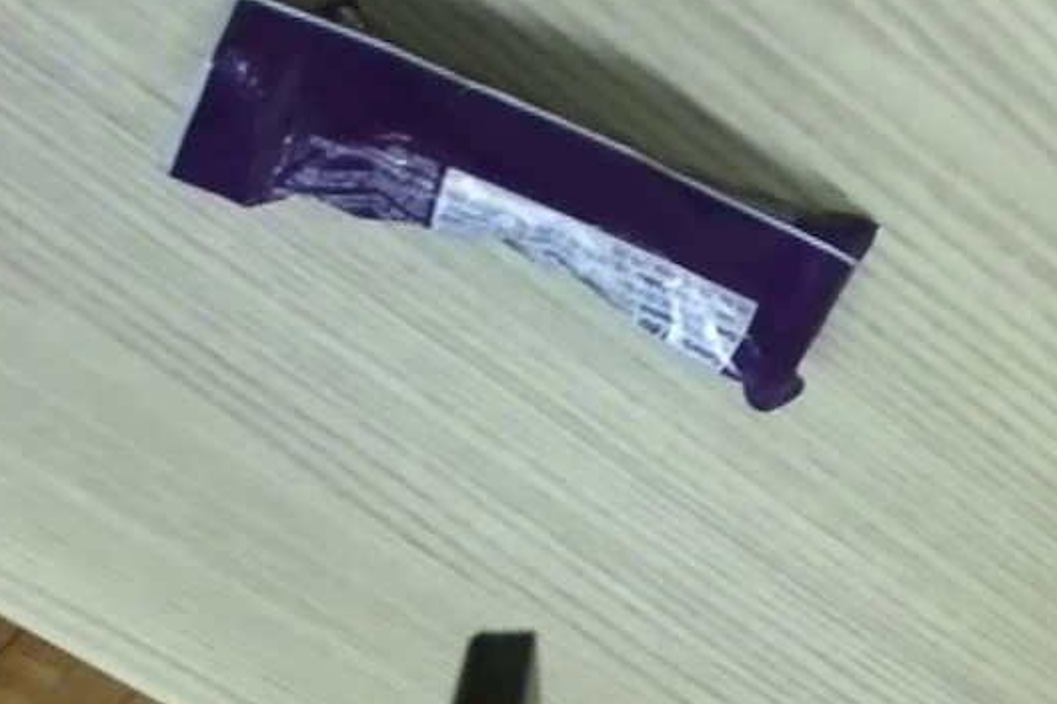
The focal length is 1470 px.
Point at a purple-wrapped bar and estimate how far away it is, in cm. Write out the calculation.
Position in the image: (527, 195)
Edges: (206, 68), (829, 314)
Apparent size = √((829 - 206)² + (314 - 68)²) = 670 px
Actual size ≈ 13.6 cm
Distance from the camera = focal length × actual size / apparent size = 1470 × 13.6 / 670 = 29.8 cm
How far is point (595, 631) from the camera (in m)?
0.385
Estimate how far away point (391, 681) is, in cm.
39.8
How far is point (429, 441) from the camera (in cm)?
35.8
